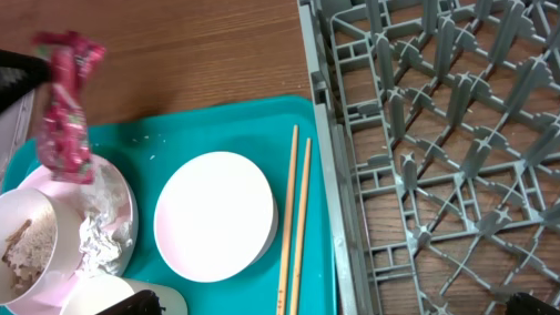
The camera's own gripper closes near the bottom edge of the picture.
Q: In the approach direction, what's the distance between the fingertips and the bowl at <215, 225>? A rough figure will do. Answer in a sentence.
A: In the gripper's forward direction, the gap from the tips to the bowl at <215, 225> measures 24 centimeters.
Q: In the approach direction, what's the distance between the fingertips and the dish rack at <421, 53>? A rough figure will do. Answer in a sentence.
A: In the gripper's forward direction, the gap from the tips to the dish rack measures 33 centimeters.
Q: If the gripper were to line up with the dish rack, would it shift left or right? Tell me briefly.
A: The dish rack is positioned to the gripper's right.
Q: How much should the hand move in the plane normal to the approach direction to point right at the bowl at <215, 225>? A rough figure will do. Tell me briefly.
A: Shift 12 centimeters left and 12 centimeters down.
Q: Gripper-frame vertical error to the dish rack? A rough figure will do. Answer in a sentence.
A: From the hand camera's perspective, the dish rack is offset from the gripper centerline by 3 centimeters up.
